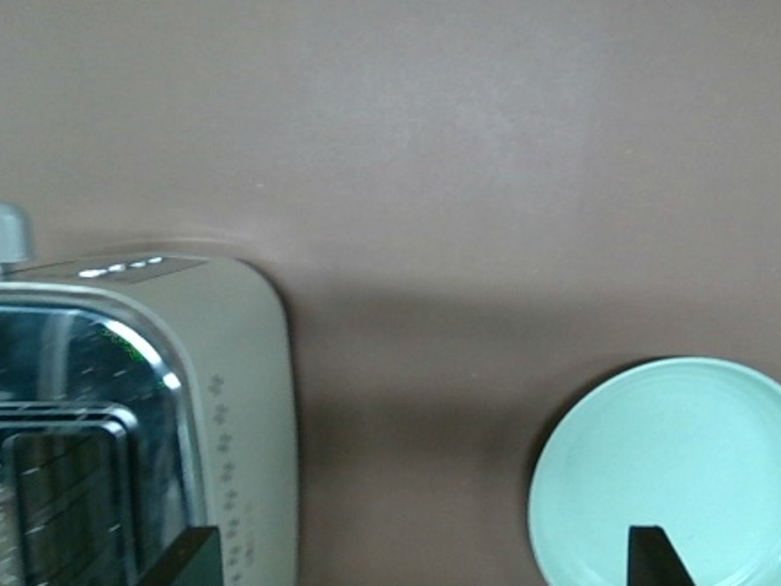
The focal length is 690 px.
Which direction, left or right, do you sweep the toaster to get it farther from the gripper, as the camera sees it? left
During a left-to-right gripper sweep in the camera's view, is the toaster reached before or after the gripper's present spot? before
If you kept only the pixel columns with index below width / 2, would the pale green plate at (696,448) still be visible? no
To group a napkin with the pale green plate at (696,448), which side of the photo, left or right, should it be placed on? right
